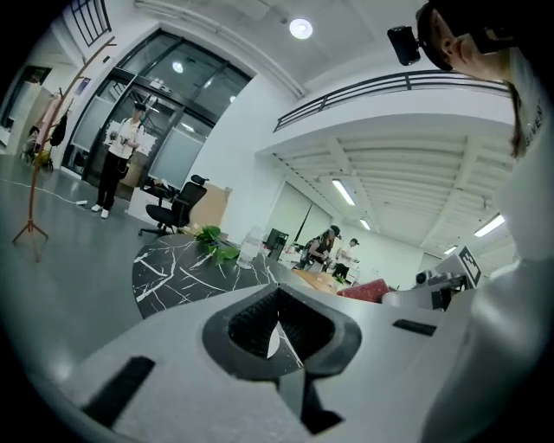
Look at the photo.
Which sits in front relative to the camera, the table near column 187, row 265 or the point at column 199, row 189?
The table near column 187, row 265
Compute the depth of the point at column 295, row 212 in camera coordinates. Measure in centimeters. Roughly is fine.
452 cm
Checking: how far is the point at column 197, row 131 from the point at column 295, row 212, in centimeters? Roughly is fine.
374 cm
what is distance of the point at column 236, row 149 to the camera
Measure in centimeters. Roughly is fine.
288 cm
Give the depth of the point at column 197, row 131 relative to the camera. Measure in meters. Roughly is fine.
2.49 m
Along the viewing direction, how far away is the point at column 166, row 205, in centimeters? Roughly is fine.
190 cm
